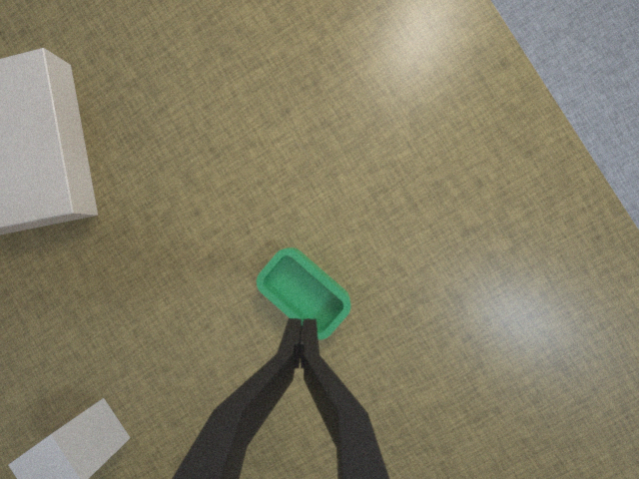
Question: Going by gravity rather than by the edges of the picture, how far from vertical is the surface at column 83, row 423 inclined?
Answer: around 0 degrees

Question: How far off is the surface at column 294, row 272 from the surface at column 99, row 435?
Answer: around 0.219 m

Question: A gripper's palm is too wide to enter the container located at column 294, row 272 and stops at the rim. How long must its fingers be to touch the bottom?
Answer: around 0.015 m

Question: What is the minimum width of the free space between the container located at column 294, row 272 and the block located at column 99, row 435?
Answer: around 0.189 m

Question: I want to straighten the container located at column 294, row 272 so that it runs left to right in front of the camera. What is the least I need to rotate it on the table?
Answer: around 41 degrees

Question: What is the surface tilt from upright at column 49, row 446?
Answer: around 90 degrees

